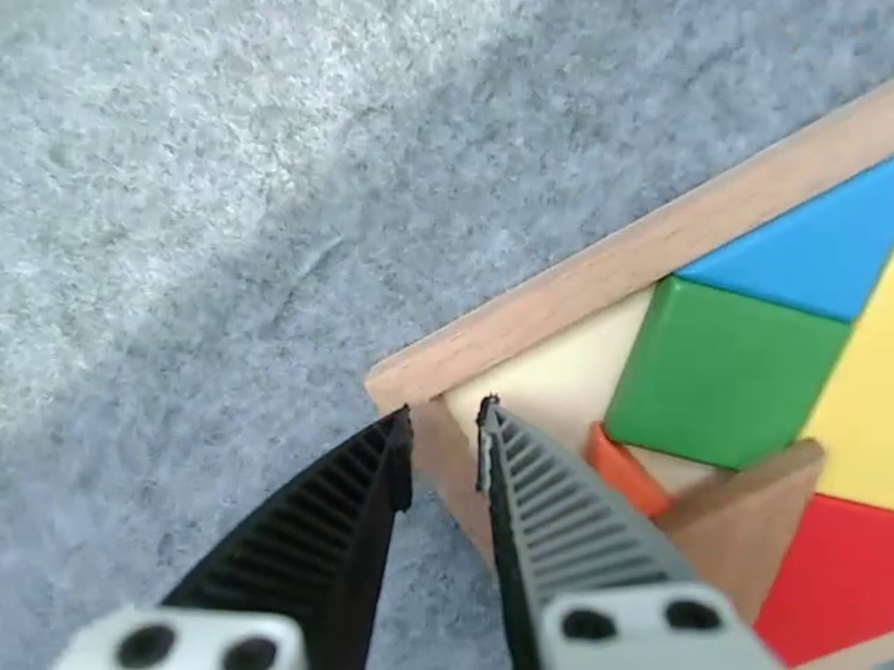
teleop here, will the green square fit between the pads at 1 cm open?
No.
